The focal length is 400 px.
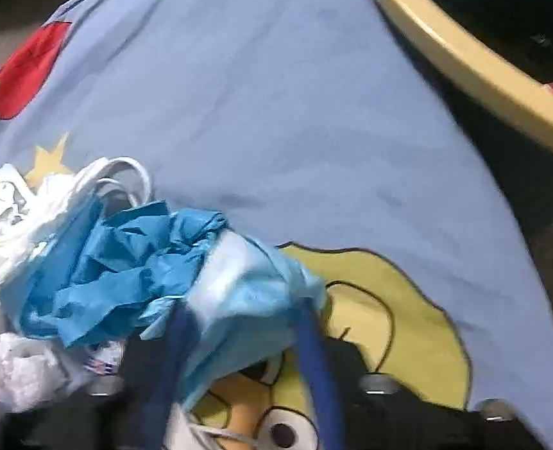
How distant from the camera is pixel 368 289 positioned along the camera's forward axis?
5.66 inches

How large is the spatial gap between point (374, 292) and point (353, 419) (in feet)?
0.25

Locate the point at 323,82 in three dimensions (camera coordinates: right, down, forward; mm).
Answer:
(21, -63, 166)

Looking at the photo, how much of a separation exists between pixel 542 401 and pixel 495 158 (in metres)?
0.10

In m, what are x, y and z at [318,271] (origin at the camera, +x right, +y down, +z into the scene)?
(0.016, 0.018, 0.152)

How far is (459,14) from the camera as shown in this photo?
0.28m

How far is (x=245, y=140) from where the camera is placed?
0.570 ft

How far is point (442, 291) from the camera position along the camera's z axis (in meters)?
0.13

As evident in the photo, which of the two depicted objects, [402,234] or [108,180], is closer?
[402,234]

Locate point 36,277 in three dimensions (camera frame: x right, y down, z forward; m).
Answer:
(-0.103, 0.023, 0.147)

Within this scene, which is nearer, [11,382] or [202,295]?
[202,295]

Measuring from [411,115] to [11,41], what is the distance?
37.03 inches

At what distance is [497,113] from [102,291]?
0.16m

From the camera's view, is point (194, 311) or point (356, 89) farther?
point (356, 89)

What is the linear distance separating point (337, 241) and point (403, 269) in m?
0.03

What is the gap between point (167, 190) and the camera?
0.597 ft

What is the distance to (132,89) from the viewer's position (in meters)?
0.20

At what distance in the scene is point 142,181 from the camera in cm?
18.8

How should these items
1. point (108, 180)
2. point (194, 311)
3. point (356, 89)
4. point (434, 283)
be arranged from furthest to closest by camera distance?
point (108, 180), point (356, 89), point (434, 283), point (194, 311)

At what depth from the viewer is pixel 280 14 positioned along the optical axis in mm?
180

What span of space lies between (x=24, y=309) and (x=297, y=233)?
0.402 ft

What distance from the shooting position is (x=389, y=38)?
0.16 meters

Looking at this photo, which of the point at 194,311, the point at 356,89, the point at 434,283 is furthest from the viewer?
the point at 356,89
